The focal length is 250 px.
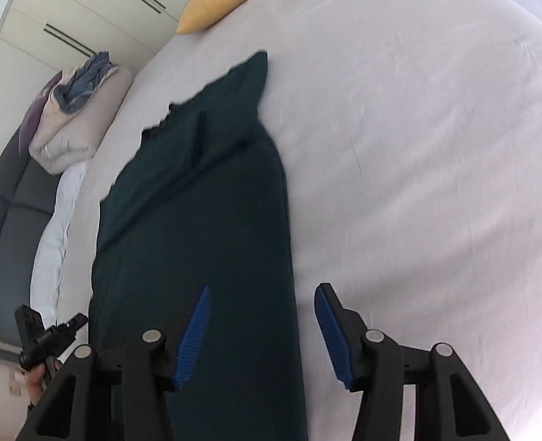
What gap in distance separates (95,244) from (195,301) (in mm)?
574

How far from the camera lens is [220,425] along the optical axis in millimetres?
147

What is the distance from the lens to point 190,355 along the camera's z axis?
7.8cm

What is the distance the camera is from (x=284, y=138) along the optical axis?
221 mm

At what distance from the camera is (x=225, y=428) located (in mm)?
144

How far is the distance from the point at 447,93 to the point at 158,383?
0.776ft

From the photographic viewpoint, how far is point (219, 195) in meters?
0.239

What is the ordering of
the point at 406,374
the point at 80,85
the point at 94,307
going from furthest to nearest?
the point at 80,85
the point at 94,307
the point at 406,374

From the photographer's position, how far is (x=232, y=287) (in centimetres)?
19.1

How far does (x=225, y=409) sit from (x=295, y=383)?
0.227ft

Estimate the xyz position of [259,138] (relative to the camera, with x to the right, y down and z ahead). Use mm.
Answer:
(-10, -77, 224)

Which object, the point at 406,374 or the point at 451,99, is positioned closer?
the point at 406,374

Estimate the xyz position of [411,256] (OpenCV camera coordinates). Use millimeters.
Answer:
(80, 20, 125)

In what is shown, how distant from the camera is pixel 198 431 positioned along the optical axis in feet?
0.513

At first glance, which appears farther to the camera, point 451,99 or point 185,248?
point 185,248

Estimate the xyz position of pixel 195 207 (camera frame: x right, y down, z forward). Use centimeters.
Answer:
(-8.0, -1.4, 25.8)

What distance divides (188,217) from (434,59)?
0.291 metres

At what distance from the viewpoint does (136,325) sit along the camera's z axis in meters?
0.252

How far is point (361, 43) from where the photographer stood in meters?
0.204

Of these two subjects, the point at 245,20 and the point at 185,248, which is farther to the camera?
the point at 245,20

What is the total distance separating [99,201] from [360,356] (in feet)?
2.559

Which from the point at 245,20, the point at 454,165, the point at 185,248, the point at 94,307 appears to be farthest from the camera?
the point at 245,20

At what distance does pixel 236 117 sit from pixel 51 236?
127.5 cm
